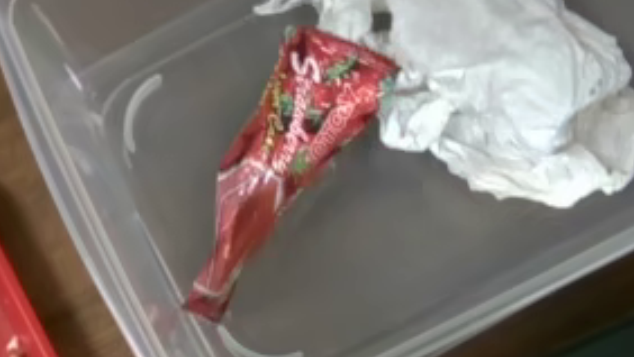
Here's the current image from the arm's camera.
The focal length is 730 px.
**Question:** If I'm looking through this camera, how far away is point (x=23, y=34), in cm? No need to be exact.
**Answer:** 25

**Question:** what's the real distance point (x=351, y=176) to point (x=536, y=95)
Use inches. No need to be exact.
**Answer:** 4

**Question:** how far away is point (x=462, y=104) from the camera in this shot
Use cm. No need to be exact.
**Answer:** 31

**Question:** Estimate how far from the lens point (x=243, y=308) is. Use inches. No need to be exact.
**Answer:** 12

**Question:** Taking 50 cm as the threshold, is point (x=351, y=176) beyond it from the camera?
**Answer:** no

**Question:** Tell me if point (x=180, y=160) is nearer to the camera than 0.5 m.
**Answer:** yes

